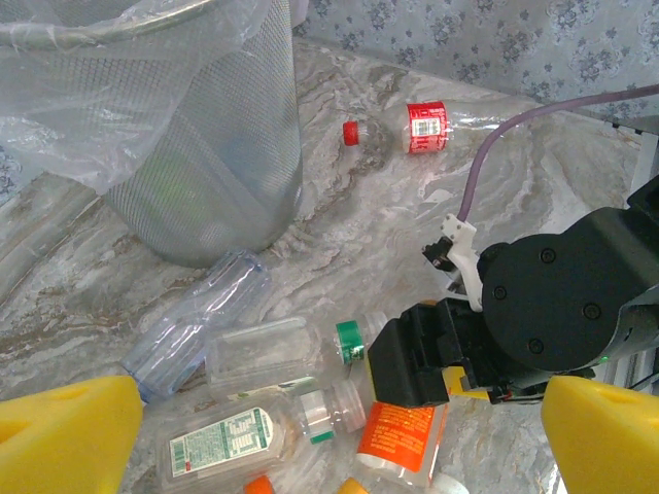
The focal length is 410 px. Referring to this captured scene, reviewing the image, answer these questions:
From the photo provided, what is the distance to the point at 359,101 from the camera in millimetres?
609

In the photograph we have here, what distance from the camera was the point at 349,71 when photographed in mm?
654

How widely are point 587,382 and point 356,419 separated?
26.6cm

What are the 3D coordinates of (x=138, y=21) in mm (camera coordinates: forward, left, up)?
(219, 108, 124)

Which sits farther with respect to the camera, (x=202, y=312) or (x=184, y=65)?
(x=202, y=312)

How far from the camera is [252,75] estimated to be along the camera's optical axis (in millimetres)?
295

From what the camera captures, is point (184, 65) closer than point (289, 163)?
Yes

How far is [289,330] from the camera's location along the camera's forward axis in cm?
34.5

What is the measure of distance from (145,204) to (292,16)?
19.8 cm

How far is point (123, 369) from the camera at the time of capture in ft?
1.29

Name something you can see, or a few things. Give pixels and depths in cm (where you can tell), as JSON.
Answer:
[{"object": "red-labelled bottle", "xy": [424, 126], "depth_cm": 49.1}, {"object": "orange-labelled clear bottle", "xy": [402, 437]}]

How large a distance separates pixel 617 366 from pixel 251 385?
34.0 cm

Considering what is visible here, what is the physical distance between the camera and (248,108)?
1.030 ft

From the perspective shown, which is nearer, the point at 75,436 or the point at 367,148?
the point at 75,436

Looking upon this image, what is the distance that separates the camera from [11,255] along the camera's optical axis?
18.96 inches

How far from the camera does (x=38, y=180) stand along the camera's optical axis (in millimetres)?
551

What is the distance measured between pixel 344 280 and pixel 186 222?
0.17m

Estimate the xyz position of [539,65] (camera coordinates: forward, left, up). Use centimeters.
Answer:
(61.5, -31.5, 28.0)
